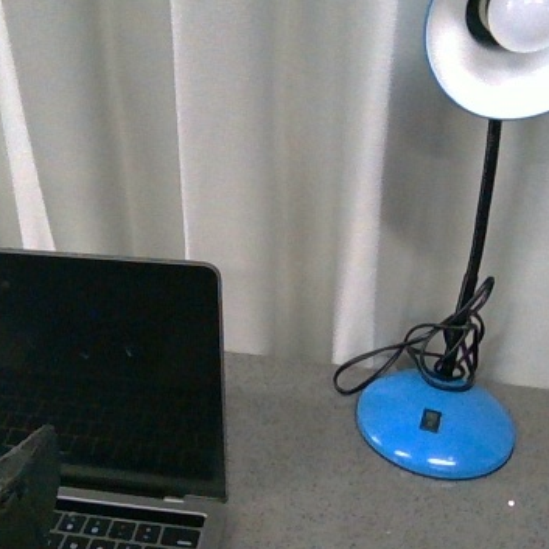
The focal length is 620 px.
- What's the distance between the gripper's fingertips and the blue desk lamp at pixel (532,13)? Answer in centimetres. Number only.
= 36.5
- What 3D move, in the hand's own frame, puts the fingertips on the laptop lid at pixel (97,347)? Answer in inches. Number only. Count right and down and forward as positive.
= -4.3, 6.1, 10.1
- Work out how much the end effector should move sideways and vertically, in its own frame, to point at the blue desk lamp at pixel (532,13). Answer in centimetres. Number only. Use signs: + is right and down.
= 15.8, -3.7
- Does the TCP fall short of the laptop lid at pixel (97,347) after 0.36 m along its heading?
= No.
